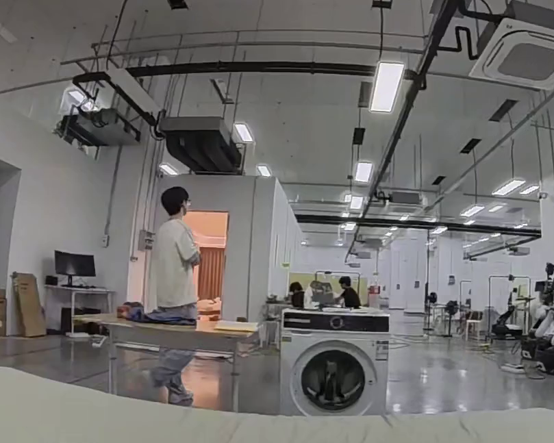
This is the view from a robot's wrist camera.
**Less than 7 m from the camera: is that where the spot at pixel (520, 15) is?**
Yes

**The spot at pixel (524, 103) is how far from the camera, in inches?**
About 278.8 in

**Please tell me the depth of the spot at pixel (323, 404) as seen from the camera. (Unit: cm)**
About 195.5 cm

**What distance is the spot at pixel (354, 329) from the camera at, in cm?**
About 197.8 cm

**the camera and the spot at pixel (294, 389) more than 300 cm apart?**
No

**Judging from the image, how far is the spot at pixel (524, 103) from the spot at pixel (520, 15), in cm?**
About 552.4 cm

